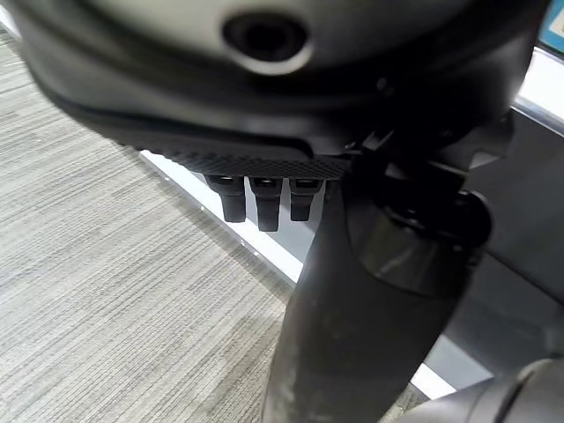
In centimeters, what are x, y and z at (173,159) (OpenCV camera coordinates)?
(-3.4, -1.8, 7.5)

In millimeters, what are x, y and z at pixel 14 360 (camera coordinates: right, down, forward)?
(-434, 215, 406)

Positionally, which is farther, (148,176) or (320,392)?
(148,176)

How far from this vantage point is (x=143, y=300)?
0.490 m

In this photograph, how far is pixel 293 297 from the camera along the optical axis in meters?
0.081

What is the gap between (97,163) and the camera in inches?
25.14

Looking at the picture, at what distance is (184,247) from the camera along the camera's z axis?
0.559m

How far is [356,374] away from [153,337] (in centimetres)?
49.4

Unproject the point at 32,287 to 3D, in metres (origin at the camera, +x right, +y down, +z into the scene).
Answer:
(-0.457, 0.114, 0.463)

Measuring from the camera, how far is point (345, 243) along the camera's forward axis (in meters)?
0.062

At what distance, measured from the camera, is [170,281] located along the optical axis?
516 mm

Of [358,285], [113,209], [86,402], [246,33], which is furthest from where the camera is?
[113,209]

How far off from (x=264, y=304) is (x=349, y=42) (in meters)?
0.521

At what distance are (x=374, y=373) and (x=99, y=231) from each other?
2.082 ft

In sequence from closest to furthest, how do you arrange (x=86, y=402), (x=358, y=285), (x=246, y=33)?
(x=246, y=33) → (x=358, y=285) → (x=86, y=402)

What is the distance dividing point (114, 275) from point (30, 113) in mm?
549

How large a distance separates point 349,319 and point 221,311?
18.98 inches

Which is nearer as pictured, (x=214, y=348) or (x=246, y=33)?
(x=246, y=33)

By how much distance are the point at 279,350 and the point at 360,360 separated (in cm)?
3.0

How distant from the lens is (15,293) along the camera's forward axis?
1.483 feet

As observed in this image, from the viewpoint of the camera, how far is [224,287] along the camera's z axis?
0.525 m

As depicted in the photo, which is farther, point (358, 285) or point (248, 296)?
point (248, 296)

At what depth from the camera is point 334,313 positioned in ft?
0.221
